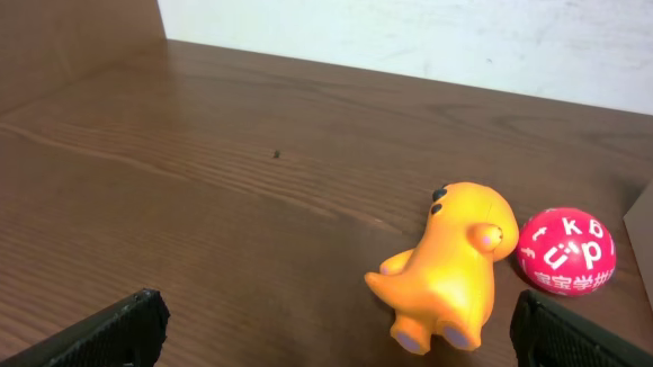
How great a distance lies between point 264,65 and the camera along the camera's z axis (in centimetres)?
60.9

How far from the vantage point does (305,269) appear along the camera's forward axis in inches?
11.44

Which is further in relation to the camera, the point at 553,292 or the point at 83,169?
the point at 83,169

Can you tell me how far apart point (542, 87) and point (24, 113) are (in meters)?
0.71

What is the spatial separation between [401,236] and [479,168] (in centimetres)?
14.6

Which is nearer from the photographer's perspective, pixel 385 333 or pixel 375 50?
pixel 385 333

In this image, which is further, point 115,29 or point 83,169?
point 115,29

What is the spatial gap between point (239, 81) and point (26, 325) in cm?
40.6

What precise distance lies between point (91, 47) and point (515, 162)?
62.6cm

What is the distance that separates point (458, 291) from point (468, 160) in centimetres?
24.0

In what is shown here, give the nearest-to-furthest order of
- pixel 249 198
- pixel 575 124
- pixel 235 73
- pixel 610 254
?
pixel 610 254 → pixel 249 198 → pixel 575 124 → pixel 235 73

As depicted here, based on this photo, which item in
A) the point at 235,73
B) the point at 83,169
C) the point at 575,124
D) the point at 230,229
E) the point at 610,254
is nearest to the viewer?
the point at 610,254

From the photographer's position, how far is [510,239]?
0.863 feet

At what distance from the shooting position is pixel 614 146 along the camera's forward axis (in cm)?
44.3

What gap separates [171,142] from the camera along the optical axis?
0.42 m

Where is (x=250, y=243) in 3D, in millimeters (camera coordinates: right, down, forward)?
(-64, 51, 309)

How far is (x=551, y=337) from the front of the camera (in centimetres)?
8.0

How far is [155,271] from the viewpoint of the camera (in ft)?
0.93

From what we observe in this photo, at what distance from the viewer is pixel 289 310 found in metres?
0.26

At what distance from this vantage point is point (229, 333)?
0.25 metres

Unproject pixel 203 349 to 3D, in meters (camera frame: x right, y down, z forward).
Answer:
(-0.080, 0.108, 0.238)

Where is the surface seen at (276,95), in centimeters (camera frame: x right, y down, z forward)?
(-7.2, -12.7, 52.5)

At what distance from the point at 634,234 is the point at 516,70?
0.31m
